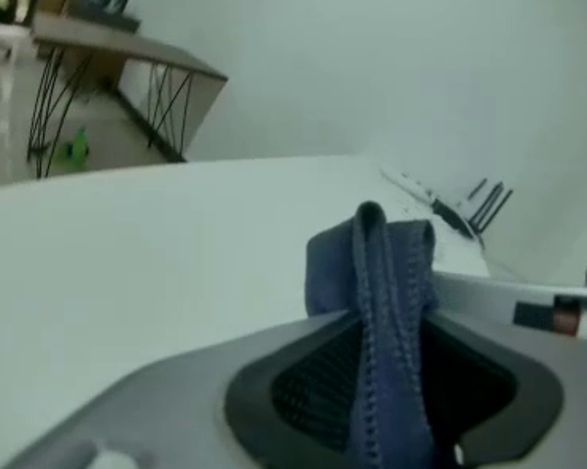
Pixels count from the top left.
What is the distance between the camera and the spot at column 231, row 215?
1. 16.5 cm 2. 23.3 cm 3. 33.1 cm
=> 3
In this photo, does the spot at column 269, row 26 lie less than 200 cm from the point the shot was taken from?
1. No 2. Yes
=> 2
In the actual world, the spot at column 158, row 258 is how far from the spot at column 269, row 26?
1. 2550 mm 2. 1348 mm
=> 2
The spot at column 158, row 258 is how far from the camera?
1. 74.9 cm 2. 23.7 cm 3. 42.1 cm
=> 2
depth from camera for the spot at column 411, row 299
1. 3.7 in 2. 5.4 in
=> 1
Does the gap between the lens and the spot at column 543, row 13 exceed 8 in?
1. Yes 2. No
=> 1
